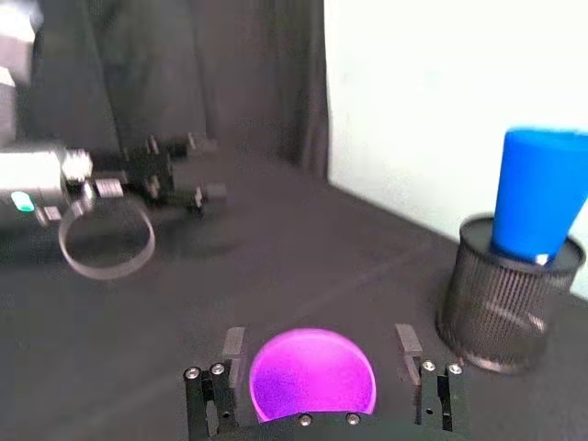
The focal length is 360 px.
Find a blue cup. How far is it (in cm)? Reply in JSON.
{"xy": [544, 172], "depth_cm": 22.4}
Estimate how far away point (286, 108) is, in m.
0.92
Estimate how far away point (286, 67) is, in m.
0.88
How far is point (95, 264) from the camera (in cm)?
41.3
